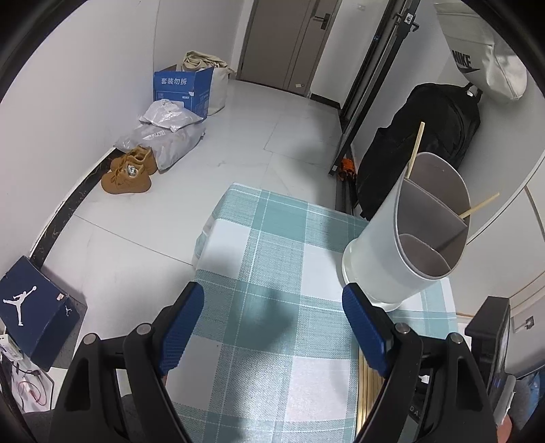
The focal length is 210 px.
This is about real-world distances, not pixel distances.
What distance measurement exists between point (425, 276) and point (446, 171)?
0.414 feet

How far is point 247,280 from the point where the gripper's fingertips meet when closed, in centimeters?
10.3

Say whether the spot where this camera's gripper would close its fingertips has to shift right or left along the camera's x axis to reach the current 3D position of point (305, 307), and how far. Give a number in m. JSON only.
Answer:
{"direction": "right", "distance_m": 0.037}

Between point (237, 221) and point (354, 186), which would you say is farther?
point (354, 186)

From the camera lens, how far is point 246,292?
0.220 meters

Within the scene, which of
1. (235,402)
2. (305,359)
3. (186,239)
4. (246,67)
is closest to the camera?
(235,402)

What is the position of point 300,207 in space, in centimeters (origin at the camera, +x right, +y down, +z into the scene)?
(4.3, -3.9, 31.7)

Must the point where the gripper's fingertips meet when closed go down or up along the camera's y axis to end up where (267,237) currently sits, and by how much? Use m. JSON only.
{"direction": "up", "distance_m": 0.029}

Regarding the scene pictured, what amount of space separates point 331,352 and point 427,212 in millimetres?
185

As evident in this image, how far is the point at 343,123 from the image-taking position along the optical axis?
1692 mm

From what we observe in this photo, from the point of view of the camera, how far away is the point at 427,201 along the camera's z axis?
0.175 meters

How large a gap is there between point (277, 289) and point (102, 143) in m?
1.044

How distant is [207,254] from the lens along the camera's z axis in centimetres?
23.3

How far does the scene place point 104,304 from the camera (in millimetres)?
486

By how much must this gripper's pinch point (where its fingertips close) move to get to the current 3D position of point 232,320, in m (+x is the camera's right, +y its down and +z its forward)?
(-0.040, 0.054, 0.067)

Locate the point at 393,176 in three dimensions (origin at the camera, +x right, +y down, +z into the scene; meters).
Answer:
(0.301, -0.139, 0.446)

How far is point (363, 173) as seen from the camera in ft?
1.979

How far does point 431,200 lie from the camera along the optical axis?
0.566 feet

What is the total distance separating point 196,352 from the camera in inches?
6.62

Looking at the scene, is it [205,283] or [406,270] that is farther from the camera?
[205,283]

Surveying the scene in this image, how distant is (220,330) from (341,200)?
3.095 ft

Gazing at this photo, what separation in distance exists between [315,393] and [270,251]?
0.571ft

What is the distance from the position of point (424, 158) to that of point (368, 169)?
1.436 feet

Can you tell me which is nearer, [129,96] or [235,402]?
[235,402]

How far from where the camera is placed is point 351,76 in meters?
1.686

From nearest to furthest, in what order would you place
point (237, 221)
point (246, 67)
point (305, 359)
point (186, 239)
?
point (305, 359) → point (237, 221) → point (186, 239) → point (246, 67)

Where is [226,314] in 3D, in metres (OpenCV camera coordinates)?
(-0.047, 0.083, 0.200)
